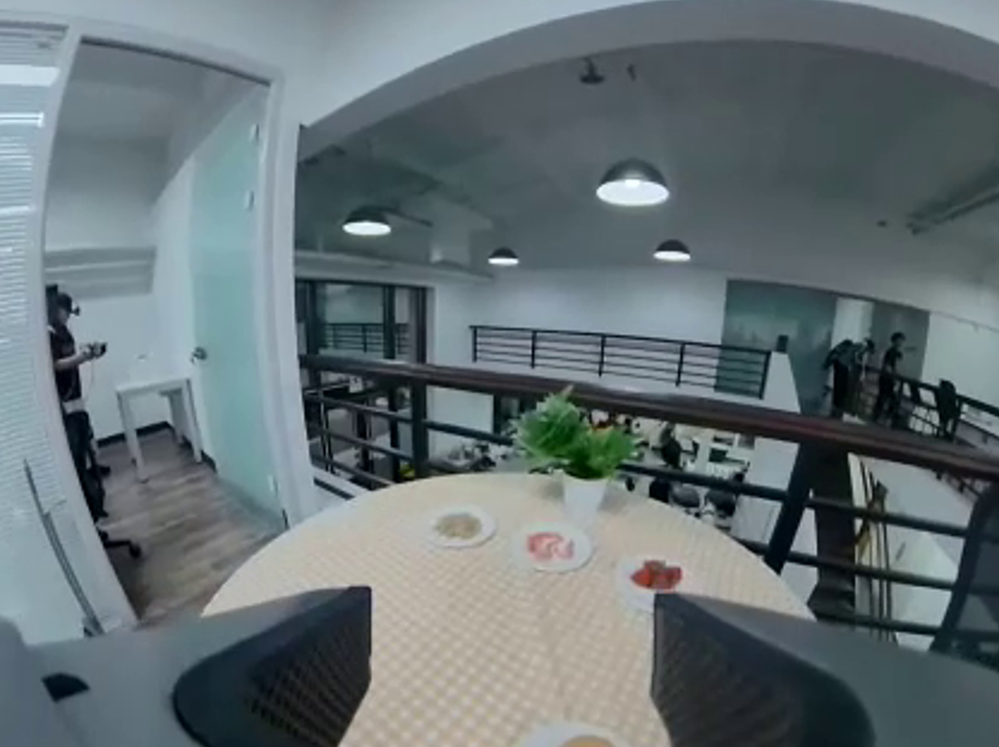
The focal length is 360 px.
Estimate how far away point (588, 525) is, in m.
0.76
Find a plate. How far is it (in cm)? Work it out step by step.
Position in the image: (564, 547)
Edge pixels: (513, 547), (592, 547)
Span in pixels = 592 - 513 = 79 px
Physical span ~ 15.7 cm
Depth = focal length * physical span / span in pixels = 360 * 15.7 / 79 = 71.5 cm
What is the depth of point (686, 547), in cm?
66.9
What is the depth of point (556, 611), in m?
0.53
